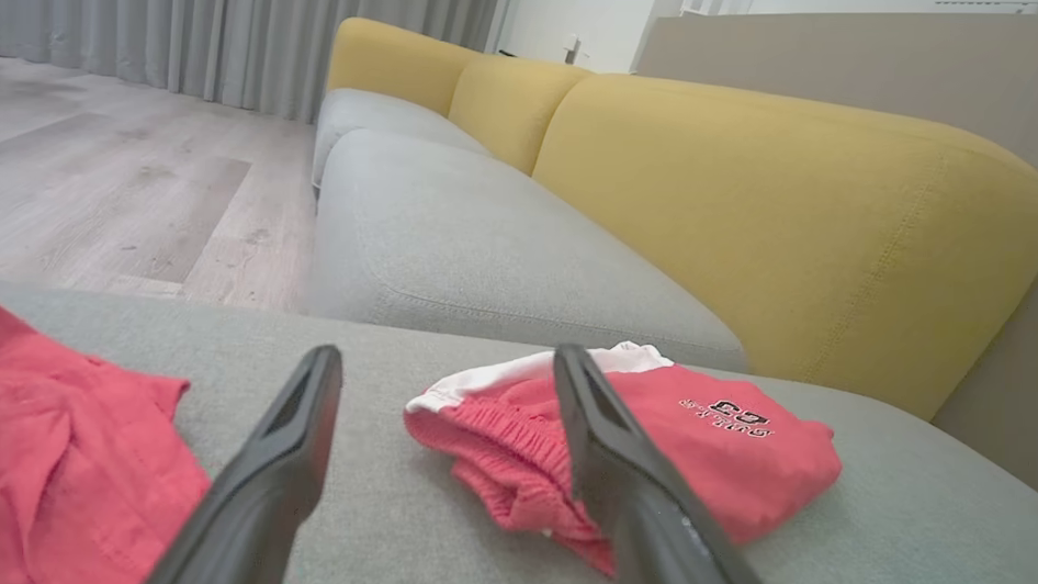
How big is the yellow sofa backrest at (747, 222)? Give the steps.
Actual span ≈ 110.4 cm
Edges: (536, 166), (1023, 295)
Apparent span = √((1023 − 536)² + (295 − 166)²) = 504 px
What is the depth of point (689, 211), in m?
0.95
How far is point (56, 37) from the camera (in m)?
2.90
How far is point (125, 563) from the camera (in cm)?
16.6
